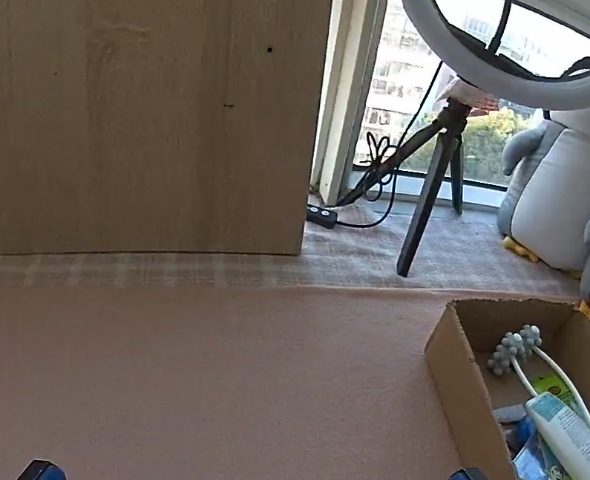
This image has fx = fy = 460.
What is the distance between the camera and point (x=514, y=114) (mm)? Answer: Somewhere near 581mm.
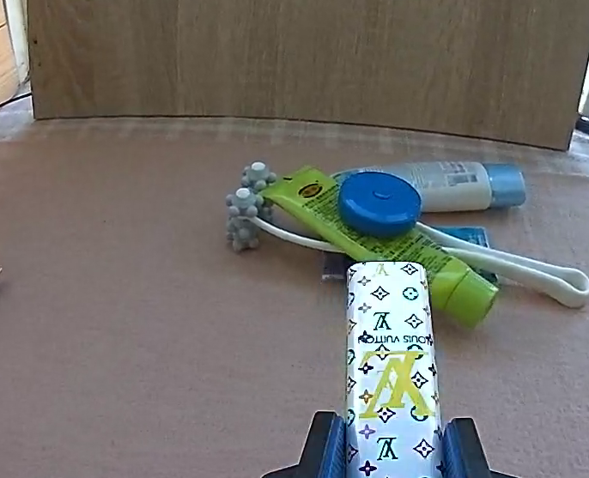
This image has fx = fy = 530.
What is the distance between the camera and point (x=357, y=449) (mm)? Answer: Somewhere near 111mm.
